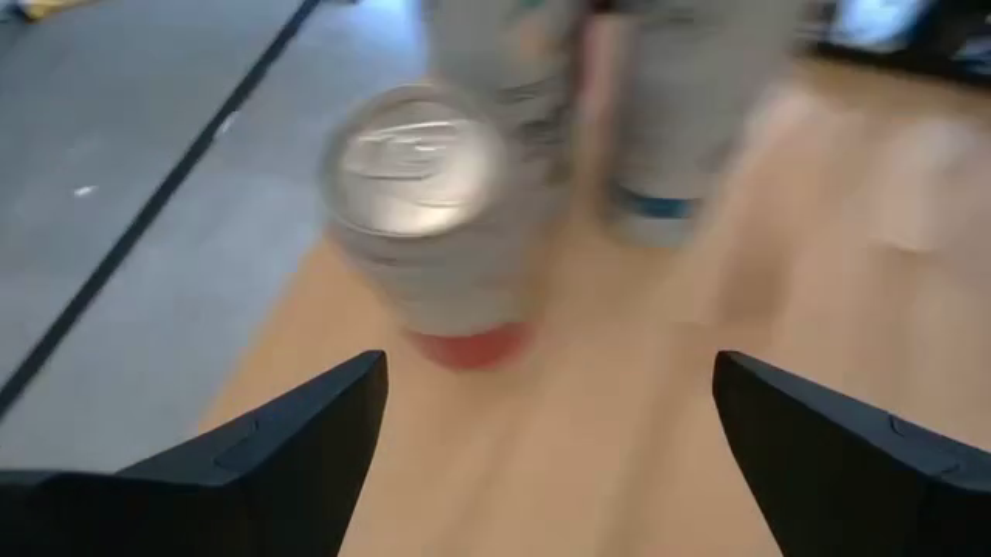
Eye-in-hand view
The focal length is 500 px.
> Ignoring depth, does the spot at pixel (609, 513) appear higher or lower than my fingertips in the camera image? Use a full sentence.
The spot at pixel (609, 513) is lower in the camera image.
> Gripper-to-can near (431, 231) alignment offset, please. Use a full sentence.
The in-plane displacement between the gripper axis and the can near (431, 231) amounts to 29 millimetres to the left and 22 millimetres up.
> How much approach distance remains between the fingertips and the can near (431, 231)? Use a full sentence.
Looking down the gripper's axis, the fingertips are behind the can near (431, 231) by 38 millimetres.
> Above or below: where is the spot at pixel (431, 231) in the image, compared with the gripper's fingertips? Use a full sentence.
In the image, the spot at pixel (431, 231) is above the gripper's fingertips.
